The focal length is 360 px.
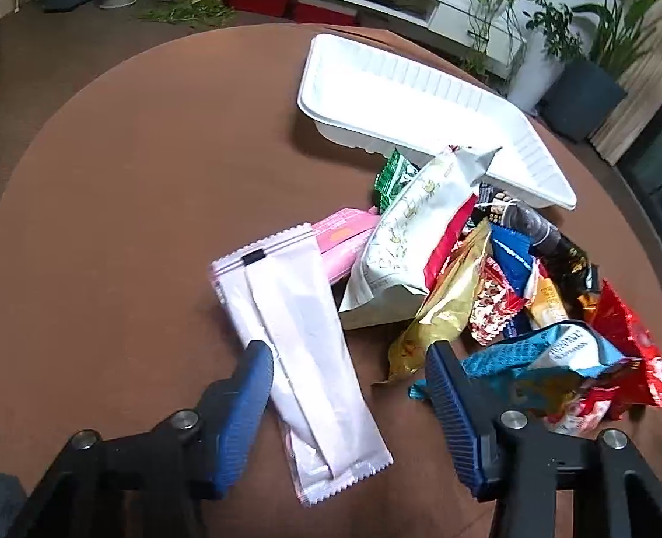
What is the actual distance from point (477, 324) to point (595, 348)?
8.1 cm

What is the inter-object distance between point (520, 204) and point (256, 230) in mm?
197

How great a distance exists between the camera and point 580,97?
1688mm

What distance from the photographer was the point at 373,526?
0.432ft

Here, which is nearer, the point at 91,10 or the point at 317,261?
the point at 317,261

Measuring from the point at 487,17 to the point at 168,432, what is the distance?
2.21 meters

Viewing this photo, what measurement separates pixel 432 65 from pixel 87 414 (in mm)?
557

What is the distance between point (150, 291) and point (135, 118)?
6.36 inches

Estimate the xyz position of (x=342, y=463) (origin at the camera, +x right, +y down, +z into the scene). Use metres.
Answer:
(0.004, 0.083, 0.139)

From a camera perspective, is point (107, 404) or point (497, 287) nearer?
point (107, 404)

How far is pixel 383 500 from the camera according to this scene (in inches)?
5.52

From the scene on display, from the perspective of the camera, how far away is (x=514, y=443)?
0.07m

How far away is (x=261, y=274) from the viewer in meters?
0.15

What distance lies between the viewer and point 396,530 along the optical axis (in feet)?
0.43

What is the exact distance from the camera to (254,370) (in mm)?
101

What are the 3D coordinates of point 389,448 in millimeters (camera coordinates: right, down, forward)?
(27, 86, 156)

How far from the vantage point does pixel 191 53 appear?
1.037 ft

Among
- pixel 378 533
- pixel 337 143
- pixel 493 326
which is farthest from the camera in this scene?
pixel 337 143

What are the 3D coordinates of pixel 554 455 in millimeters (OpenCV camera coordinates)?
(50, 43, 62)

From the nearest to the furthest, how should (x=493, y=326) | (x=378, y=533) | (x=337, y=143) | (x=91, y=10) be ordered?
(x=378, y=533) < (x=493, y=326) < (x=337, y=143) < (x=91, y=10)

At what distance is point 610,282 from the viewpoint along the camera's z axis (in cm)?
30.1

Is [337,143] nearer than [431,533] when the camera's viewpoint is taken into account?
No

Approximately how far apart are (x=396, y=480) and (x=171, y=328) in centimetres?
13.0
